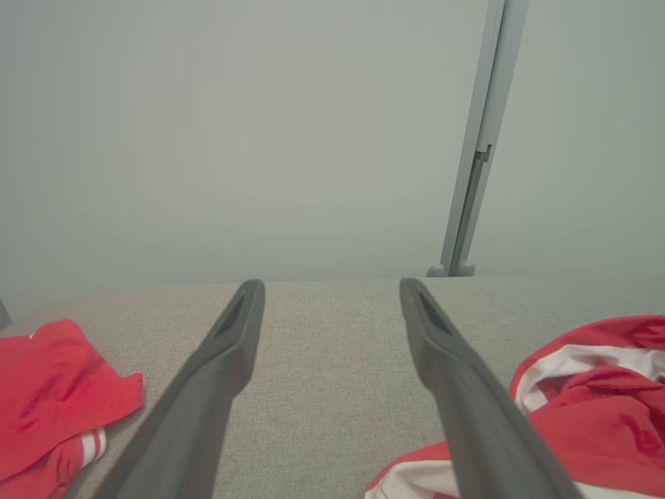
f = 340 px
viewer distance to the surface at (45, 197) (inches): 24.2
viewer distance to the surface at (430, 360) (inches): 3.2
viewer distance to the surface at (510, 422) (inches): 2.3
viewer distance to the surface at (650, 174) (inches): 28.9
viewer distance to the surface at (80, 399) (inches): 9.7
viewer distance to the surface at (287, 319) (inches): 14.5
